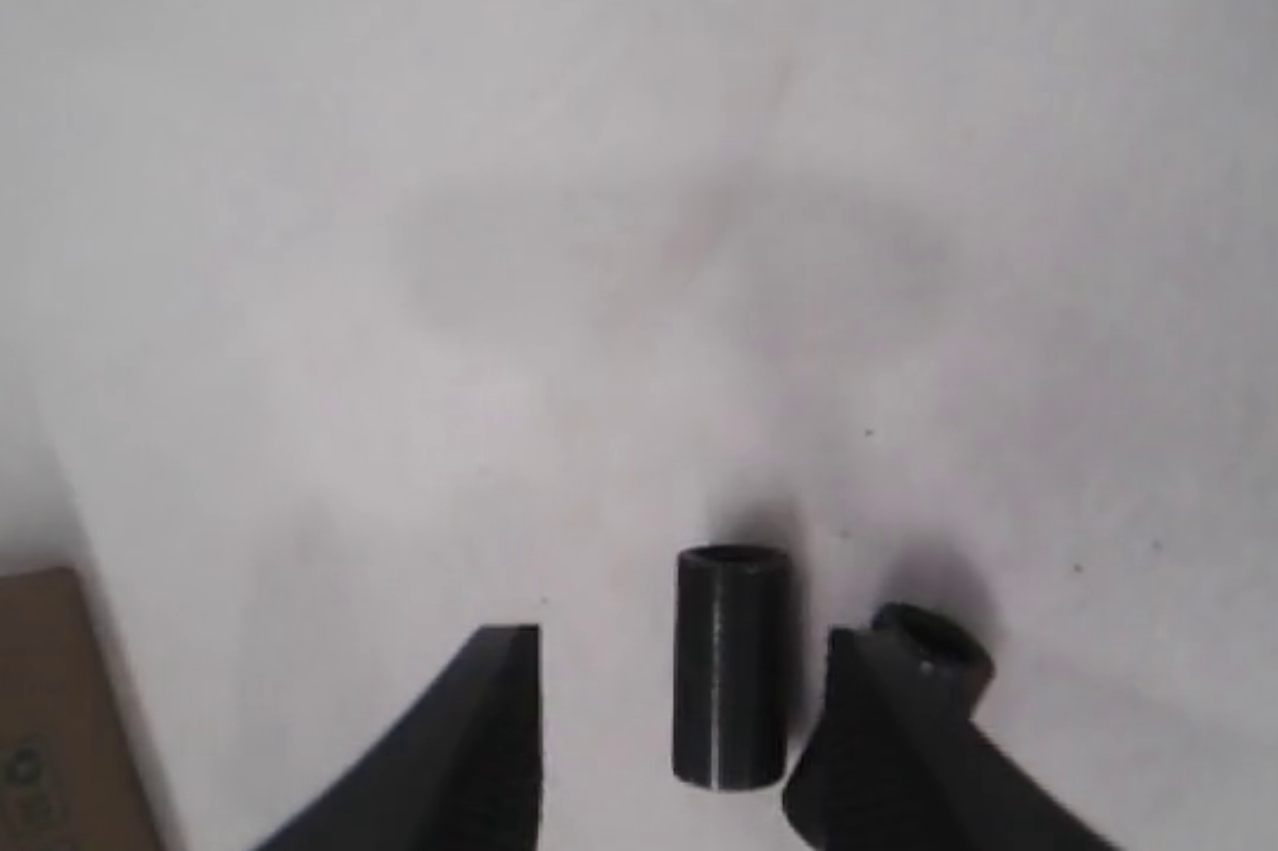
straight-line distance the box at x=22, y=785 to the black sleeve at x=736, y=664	15.8 cm
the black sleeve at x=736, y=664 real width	2.1 cm
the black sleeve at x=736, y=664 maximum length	3.5 cm
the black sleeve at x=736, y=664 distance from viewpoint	17.1 cm
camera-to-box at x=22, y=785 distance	23.6 cm
